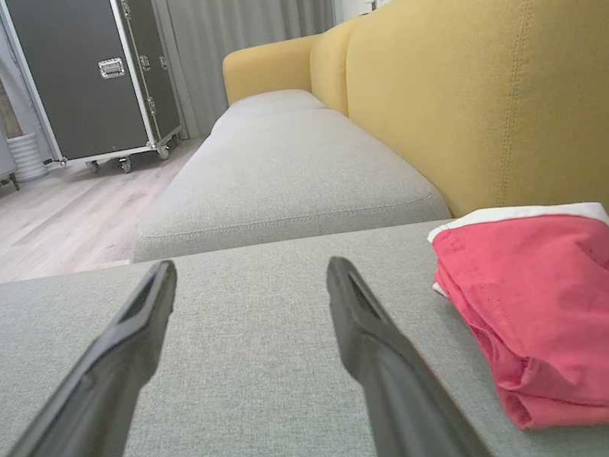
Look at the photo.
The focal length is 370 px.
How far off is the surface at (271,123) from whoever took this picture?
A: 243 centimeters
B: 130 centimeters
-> B
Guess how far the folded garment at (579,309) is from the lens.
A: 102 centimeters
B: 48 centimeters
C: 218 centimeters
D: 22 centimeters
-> D
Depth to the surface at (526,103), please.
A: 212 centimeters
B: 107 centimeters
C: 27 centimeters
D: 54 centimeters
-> D
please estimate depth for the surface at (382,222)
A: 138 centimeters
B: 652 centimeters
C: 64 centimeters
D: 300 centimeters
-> C
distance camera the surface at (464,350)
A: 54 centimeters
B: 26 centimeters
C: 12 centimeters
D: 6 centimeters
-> B
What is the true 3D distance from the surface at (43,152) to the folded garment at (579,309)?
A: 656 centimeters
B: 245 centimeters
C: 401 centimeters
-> C
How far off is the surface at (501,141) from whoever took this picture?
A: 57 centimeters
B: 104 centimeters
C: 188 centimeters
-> A
